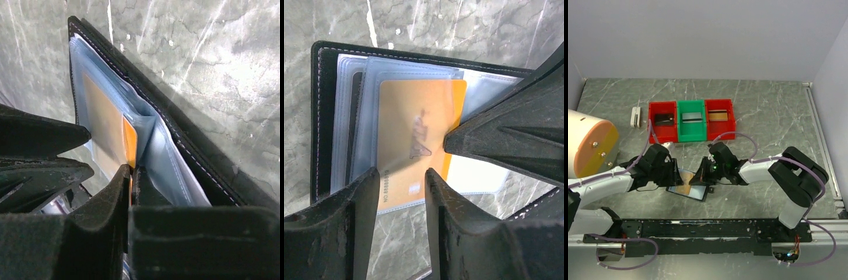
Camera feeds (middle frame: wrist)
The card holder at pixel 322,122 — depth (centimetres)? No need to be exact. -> 13 cm.
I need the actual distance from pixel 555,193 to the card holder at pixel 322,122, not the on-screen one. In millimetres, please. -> 293 mm.
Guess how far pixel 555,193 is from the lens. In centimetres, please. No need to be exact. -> 32 cm.
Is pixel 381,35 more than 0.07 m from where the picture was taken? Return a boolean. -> True
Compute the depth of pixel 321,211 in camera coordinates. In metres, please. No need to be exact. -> 0.08 m.
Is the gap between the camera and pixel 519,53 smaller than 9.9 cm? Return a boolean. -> False
